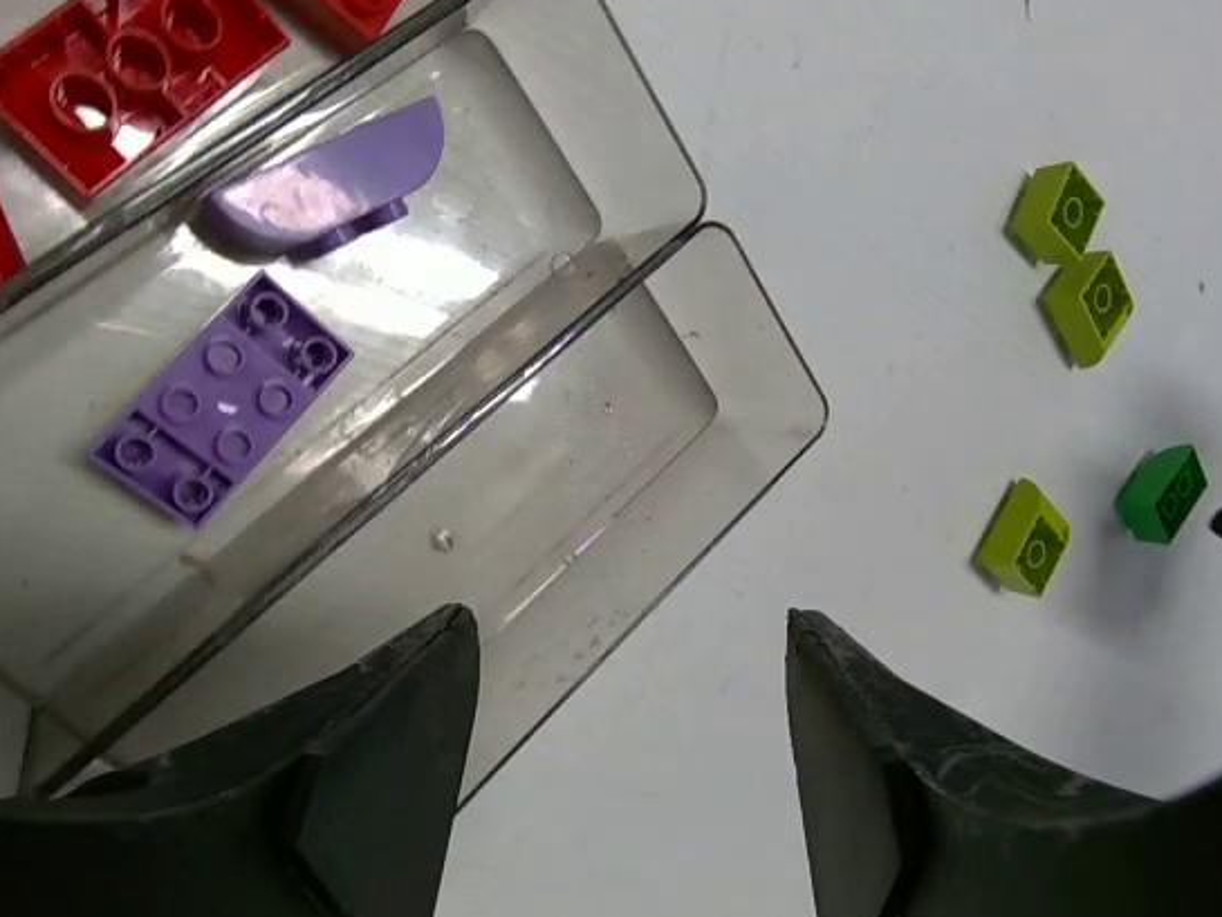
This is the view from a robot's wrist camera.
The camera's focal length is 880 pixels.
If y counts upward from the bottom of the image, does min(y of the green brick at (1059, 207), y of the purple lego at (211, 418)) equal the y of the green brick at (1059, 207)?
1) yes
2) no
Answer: 2) no
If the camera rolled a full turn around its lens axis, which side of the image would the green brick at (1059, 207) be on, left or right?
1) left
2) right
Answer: 2) right
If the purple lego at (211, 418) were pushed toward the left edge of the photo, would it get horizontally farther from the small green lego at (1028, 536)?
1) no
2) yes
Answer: 2) yes
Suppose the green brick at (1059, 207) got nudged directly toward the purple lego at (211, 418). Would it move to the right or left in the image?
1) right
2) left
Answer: 2) left
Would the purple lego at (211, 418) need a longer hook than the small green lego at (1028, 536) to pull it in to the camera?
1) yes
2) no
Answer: 2) no
